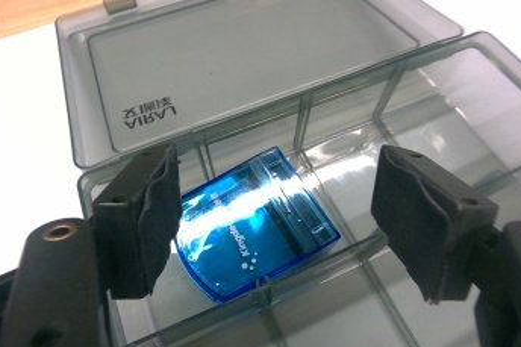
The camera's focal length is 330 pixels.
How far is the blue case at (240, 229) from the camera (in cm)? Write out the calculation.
Real size ≈ 5.8 cm
Opposite edges: (184, 263), (305, 191)
Size in pixels = √((305 − 184)² + (263 − 191)²) = 141 px
Depth = focal length × real size ÷ size in pixels = 330 × 5.8 ÷ 141 = 13.6 cm
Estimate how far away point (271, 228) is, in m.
0.13
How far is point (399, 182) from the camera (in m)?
0.09
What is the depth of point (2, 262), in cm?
15.1
